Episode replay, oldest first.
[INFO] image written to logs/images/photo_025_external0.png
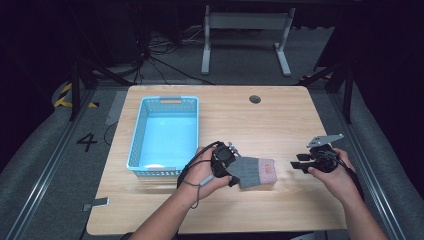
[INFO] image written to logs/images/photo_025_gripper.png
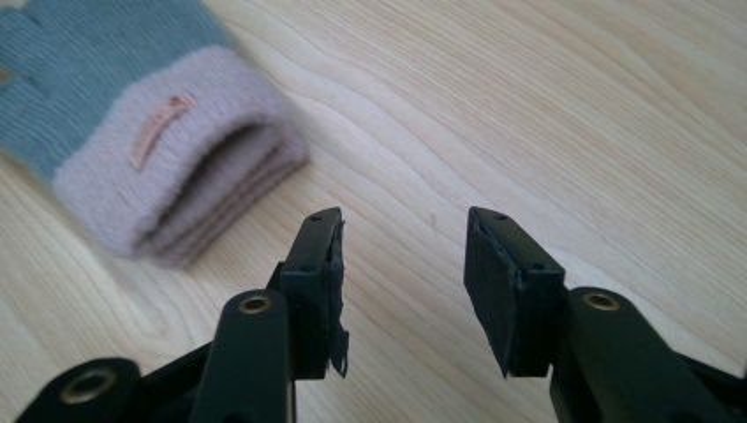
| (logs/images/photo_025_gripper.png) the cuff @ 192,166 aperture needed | 7.9 centimetres |
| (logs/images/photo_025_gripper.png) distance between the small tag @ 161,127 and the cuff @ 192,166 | 1.9 centimetres |
